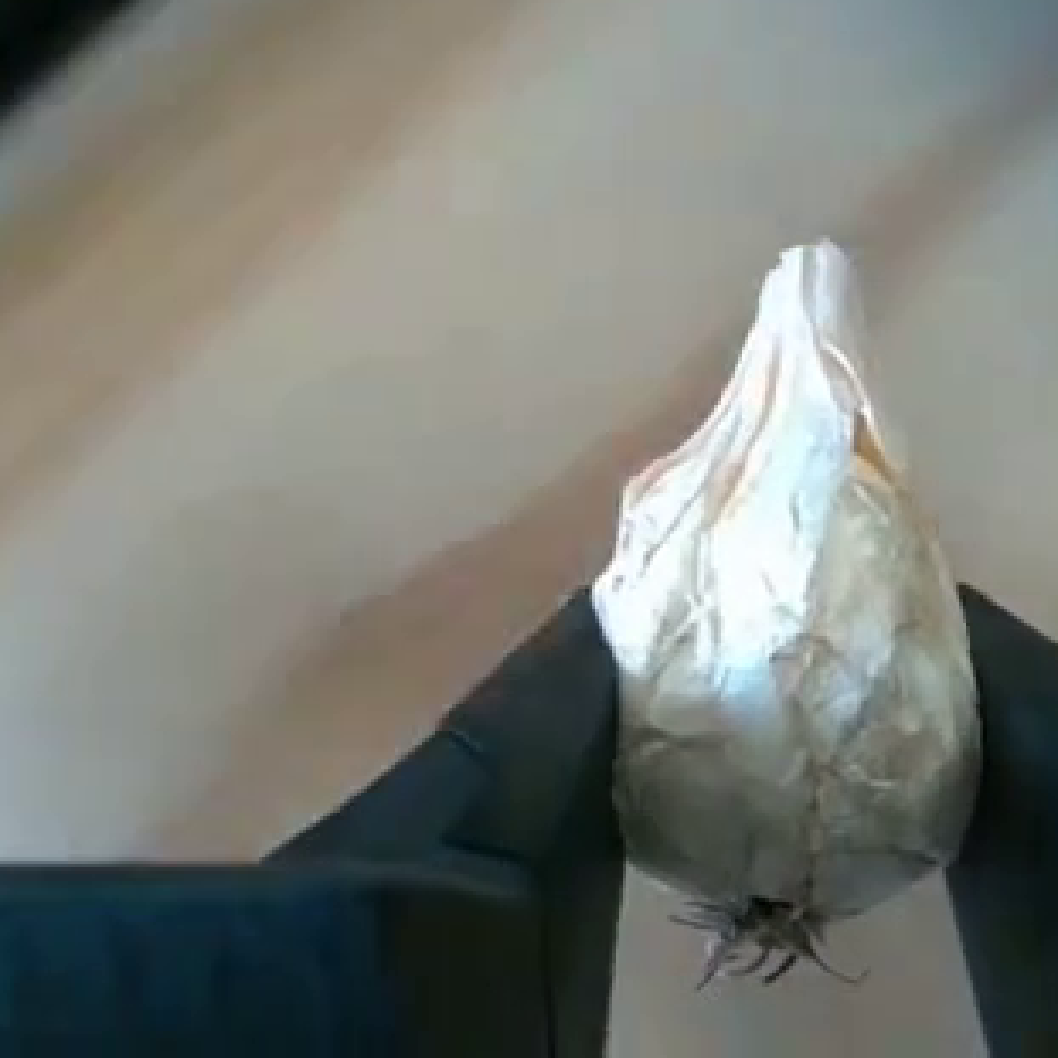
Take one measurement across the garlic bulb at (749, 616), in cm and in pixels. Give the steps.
Real size: about 2.7 cm
Opposite edges: (608, 639), (950, 585)
Size in the image = sqrt((950 - 608)^2 + (639 - 585)^2) = 346 px
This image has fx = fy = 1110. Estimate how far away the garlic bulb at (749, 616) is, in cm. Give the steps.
Depth = focal length * real size / size in the image = 1110 * 2.7 / 346 = 8.7 cm
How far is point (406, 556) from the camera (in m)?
0.124
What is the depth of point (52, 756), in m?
0.119
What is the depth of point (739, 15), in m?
0.138
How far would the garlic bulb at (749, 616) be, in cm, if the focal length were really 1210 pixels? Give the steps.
Depth = focal length * real size / size in the image = 1210 * 2.7 / 346 = 9.4 cm
